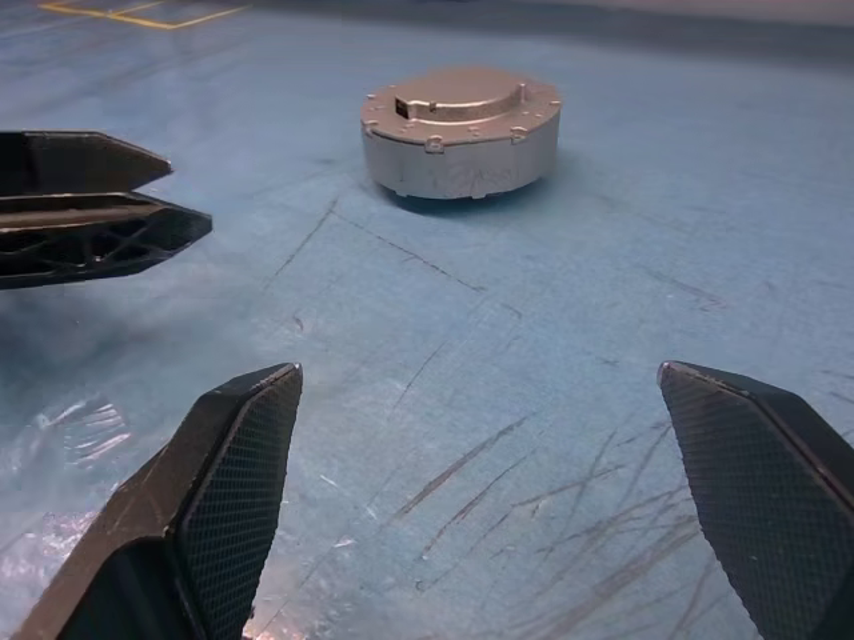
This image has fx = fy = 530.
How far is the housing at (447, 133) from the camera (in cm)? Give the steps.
Physical span ≈ 9.4 cm
Edge pixels: (362, 133), (558, 133)
Span in the image = 558 - 362 = 196 px
Distance from the camera = focal length · physical span / span in the image = 530 · 9.4 / 196 = 25.4 cm
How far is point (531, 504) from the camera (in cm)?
14.0
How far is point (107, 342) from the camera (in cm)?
20.5
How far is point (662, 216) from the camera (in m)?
0.244
